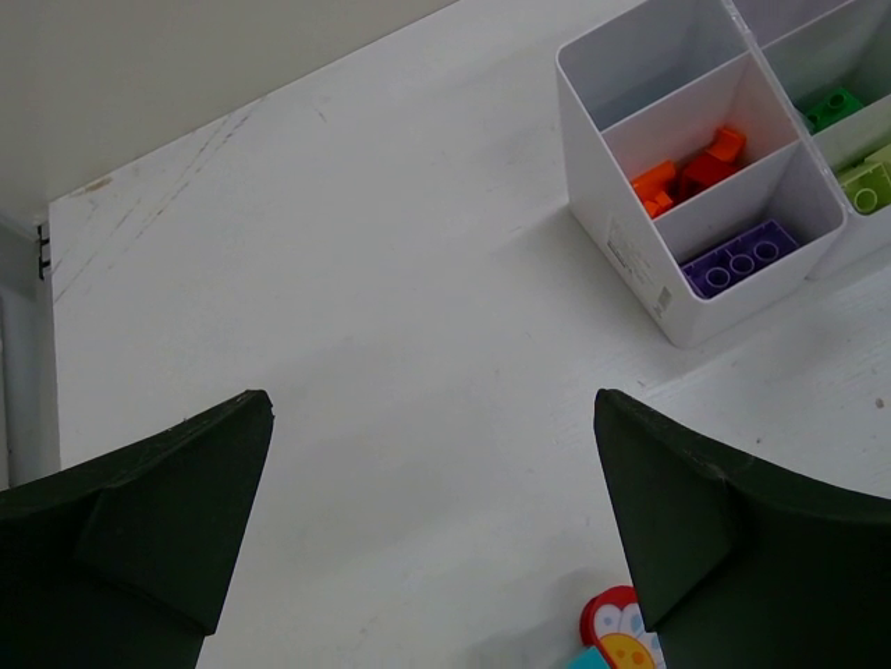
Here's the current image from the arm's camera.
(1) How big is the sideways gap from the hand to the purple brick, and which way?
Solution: 0.192 m right
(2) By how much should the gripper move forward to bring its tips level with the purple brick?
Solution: roughly 0.162 m
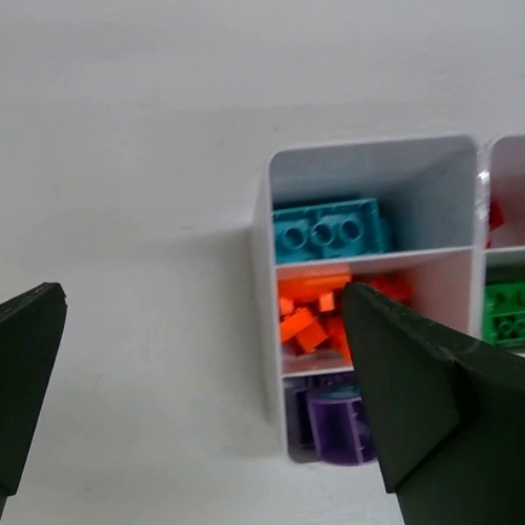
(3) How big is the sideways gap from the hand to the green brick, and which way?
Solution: 0.173 m right
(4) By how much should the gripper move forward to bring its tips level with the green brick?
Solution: roughly 0.054 m
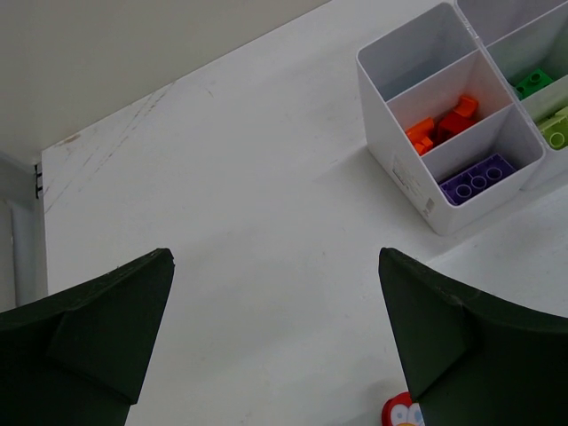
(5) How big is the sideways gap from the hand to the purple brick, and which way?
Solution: 0.166 m right
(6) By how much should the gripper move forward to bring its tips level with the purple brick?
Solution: roughly 0.139 m
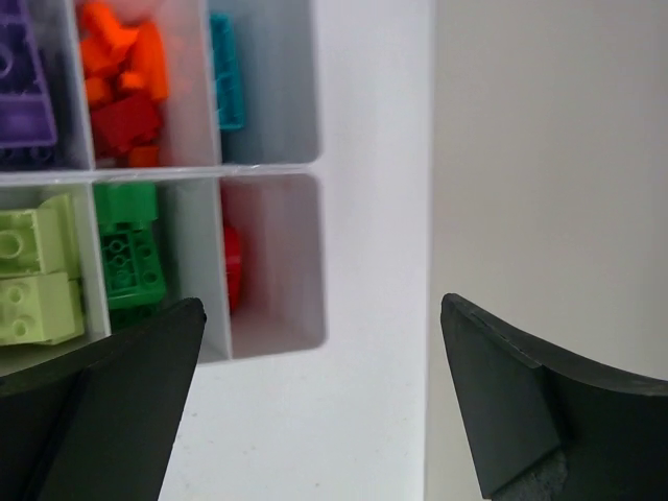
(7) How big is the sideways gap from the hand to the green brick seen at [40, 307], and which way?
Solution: 0.134 m left
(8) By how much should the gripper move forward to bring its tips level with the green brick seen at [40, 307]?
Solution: roughly 0.024 m
